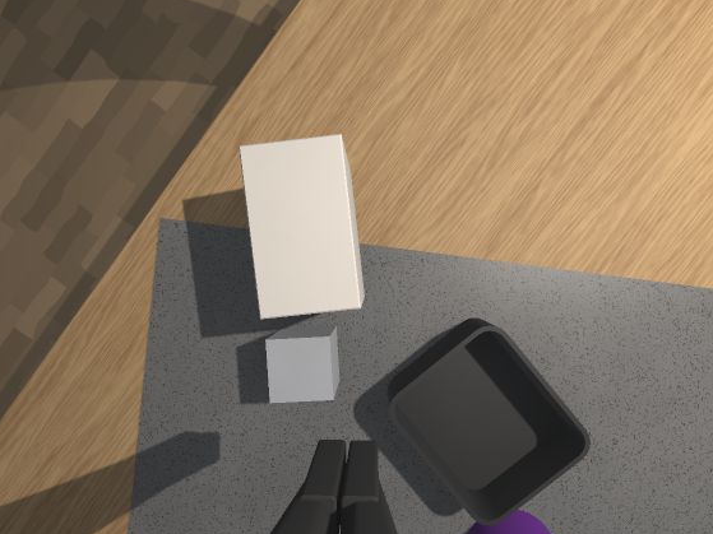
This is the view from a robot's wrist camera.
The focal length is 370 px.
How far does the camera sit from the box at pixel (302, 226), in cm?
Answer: It's about 18.4 cm away.
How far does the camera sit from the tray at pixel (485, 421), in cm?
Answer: It's about 25.0 cm away.
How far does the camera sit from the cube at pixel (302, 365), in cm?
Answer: It's about 22.1 cm away.
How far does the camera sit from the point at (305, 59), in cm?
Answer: It's about 26.1 cm away.
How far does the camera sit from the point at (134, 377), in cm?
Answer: It's about 26.8 cm away.
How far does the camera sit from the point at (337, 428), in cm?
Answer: It's about 25.9 cm away.
